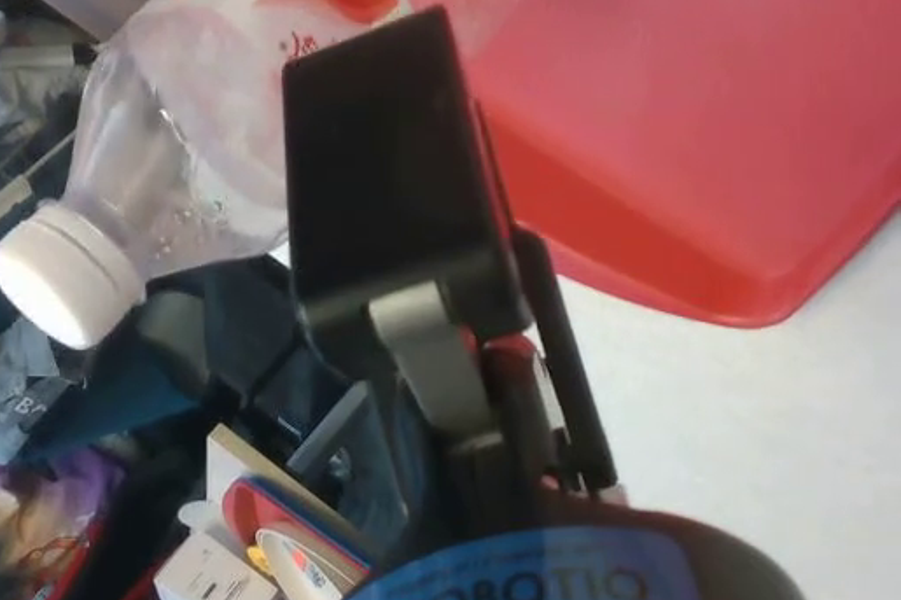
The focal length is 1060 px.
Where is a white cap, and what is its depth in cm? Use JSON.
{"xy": [55, 266], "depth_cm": 23.6}
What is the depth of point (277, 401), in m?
1.796
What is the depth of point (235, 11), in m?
0.248
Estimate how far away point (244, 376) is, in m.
1.824
